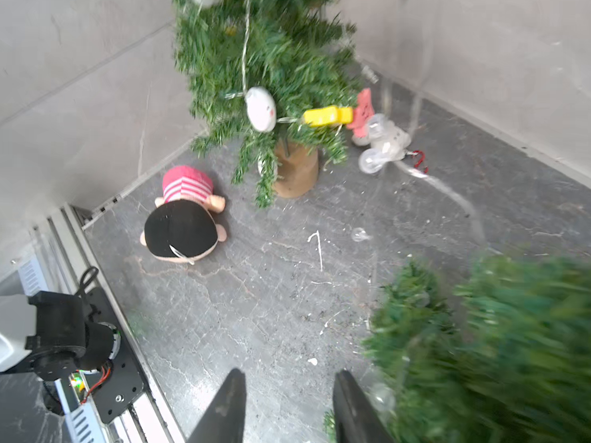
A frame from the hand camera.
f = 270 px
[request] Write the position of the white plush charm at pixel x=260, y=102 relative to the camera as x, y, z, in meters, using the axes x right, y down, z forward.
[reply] (-0.035, -0.126, 0.287)
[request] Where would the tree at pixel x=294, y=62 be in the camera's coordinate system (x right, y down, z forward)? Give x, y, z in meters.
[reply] (0.002, -0.163, 0.282)
